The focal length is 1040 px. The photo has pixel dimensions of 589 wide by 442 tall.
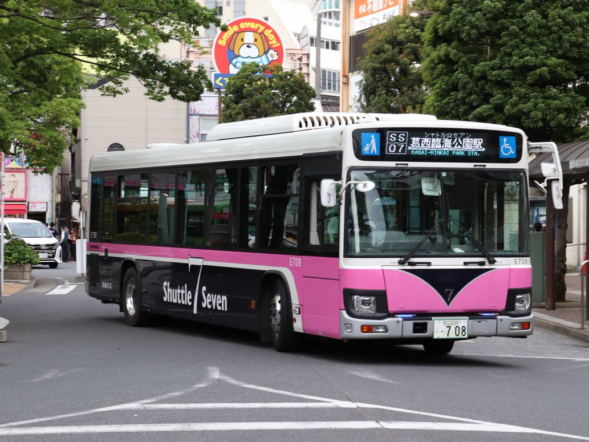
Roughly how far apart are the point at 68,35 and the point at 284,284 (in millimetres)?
8260

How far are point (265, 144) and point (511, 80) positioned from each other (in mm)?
10357

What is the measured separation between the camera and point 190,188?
50.1 ft

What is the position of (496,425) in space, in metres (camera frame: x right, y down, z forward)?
(1.56, 1.58, 8.04)

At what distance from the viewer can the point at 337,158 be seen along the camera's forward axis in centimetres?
1177

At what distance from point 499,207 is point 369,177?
1657mm

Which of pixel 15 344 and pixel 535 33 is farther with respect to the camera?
pixel 535 33

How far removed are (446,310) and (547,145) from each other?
8.70 feet

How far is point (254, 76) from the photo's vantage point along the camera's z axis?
155 ft

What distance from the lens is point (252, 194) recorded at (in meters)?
13.6

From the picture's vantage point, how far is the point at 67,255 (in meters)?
50.4

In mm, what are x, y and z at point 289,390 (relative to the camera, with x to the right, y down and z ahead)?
(-43, 1584, 9721)

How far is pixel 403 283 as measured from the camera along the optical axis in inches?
454

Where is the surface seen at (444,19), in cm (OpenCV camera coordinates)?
(334, -450, 2316)

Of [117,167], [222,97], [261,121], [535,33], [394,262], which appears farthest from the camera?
[222,97]

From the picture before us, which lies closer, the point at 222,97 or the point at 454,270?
the point at 454,270

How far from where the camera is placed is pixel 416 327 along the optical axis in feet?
38.0

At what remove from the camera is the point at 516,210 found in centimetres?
1223

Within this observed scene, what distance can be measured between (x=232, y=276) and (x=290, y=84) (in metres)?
33.6

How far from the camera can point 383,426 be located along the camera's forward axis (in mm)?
7864

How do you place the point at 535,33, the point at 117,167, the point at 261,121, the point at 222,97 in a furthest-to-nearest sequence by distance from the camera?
the point at 222,97 > the point at 535,33 > the point at 117,167 > the point at 261,121

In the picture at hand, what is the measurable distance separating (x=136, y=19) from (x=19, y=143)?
24298 mm

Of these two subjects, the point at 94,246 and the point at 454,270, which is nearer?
the point at 454,270
